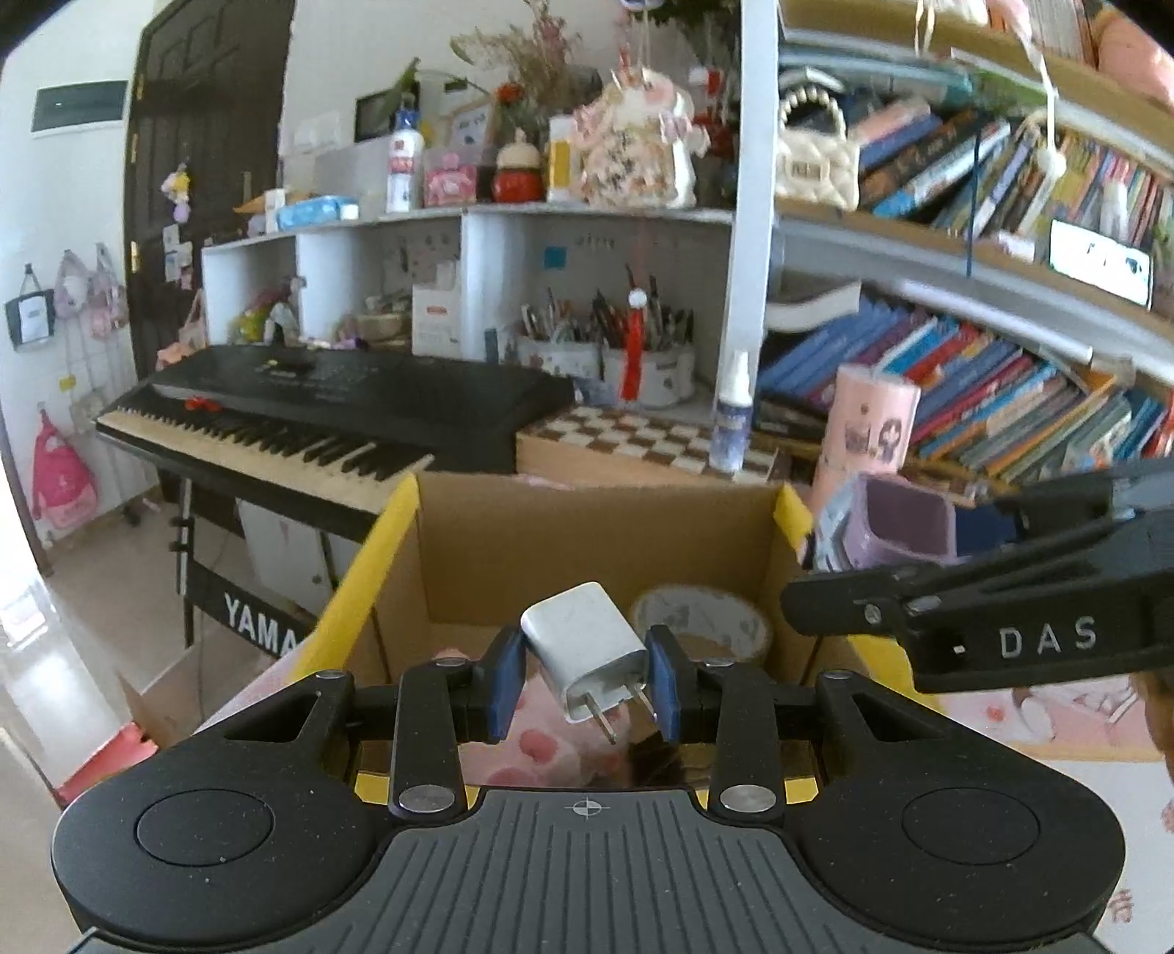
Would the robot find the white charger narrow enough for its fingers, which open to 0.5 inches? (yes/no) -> No
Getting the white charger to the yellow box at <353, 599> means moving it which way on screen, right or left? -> left
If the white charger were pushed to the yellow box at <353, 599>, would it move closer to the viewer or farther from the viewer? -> farther
